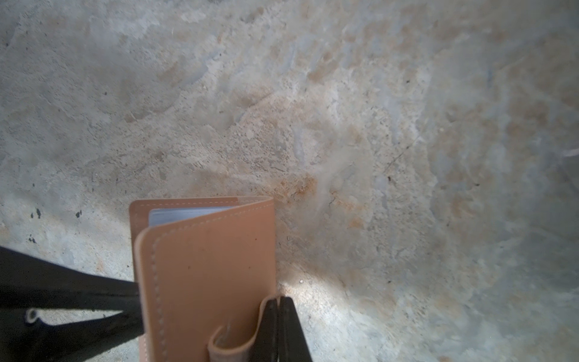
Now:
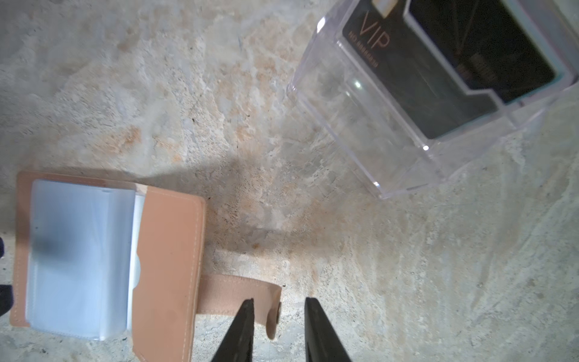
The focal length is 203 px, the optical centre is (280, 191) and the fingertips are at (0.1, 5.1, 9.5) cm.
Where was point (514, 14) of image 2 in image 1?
out of view
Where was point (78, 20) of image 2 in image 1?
[268, 43]
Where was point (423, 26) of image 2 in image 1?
out of view
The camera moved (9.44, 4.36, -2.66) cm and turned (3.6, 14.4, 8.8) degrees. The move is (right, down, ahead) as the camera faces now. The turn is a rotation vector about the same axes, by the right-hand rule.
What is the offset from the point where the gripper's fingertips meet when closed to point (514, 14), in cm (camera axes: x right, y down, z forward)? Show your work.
Same point in image 1: out of view, so can't triangulate
Estimated depth ~ 8.1 cm
Right of the camera ~ 9.3 cm
Down from the camera ~ -6.6 cm
From the fingertips = (right, down, depth) - fingertips = (9.3, -6.6, 8.1) - (0.1, 5.1, 9.5) = (9.2, -11.7, -1.4) cm
Between the fingers? no
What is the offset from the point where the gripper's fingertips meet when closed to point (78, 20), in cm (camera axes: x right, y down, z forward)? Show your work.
Same point in image 1: (268, 43)
Lens distortion: small
With the camera's turn undone = (268, 43) rotated by (-3.6, -14.4, -8.8) degrees = (194, 61)
Disparity in x = 194 - 78 = 116 px
Pixels from centre = 194 - 280 = -86 px
Depth = (focal length * move right - pixels from centre * move ahead) / disparity = (203 * 9.44 - (-86) * (-2.66)) / 116 = (1916.32 - 228.76) / 116 = 1687.56 / 116 = 14.5 cm
Right of the camera ~ -14.4 cm
Down from the camera ~ -11.4 cm
From the fingertips = (right, down, depth) - fingertips = (-14.4, -11.4, 14.5) - (0.1, 5.1, 9.5) = (-14.5, -16.5, 5.0) cm
Between the fingers? no
